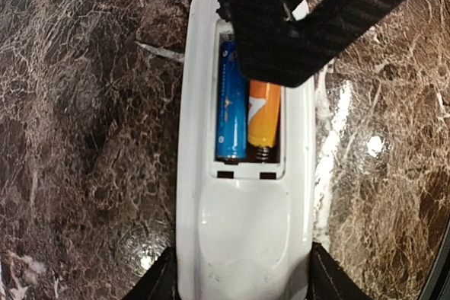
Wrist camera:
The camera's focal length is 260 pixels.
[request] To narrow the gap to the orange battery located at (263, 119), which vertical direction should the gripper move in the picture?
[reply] up
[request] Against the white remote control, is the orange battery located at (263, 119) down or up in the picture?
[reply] up
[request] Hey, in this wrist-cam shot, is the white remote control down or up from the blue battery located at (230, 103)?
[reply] down
